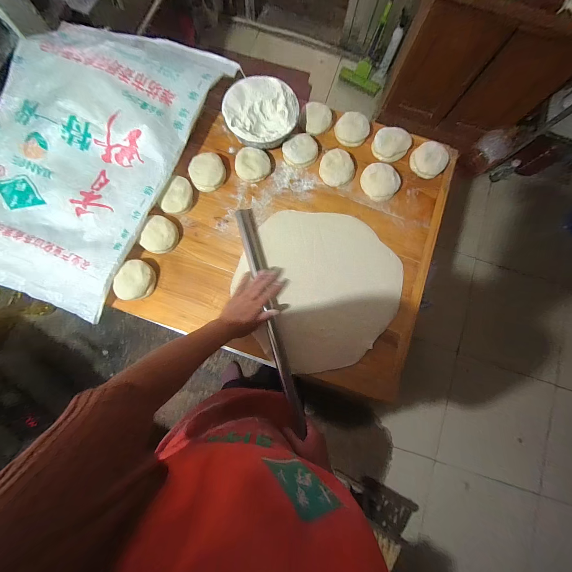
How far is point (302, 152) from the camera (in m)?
0.661
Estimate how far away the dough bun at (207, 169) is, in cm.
65.9
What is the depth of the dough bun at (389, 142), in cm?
69.6
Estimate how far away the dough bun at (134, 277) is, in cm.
60.2
